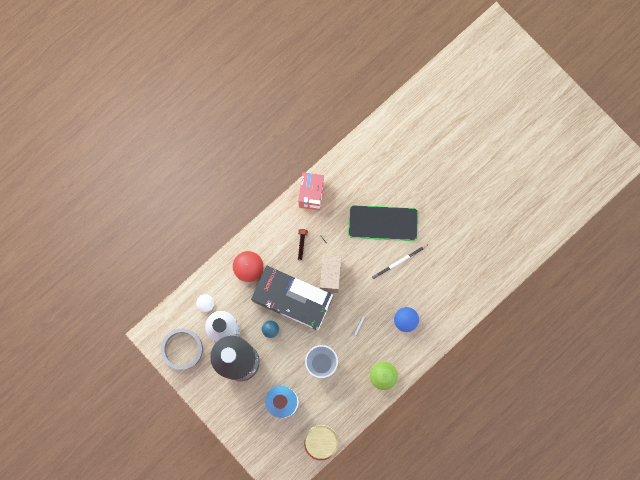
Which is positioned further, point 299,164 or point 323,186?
point 299,164

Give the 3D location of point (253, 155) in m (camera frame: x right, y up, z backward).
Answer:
(-0.197, 0.250, -3.357)

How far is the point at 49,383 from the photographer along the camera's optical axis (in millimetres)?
3261

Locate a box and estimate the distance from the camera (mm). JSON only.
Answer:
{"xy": [330, 273], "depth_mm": 2500}

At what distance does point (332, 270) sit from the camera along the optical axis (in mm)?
2501

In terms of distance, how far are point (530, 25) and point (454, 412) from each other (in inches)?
46.41

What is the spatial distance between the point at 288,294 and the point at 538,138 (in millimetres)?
689

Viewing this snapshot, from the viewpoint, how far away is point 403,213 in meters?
2.60

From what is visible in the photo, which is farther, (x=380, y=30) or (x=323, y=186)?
(x=380, y=30)

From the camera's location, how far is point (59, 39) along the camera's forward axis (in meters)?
3.42

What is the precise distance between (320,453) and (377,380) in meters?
0.21

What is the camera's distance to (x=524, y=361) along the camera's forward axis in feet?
10.70

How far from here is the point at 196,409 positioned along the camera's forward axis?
2546 mm

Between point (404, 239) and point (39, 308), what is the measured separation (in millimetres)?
1245

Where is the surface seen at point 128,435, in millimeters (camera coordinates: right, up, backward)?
(-547, -559, -3237)

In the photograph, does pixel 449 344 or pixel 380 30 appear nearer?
pixel 449 344

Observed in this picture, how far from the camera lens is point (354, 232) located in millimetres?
2595

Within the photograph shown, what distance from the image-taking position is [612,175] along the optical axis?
262.0cm
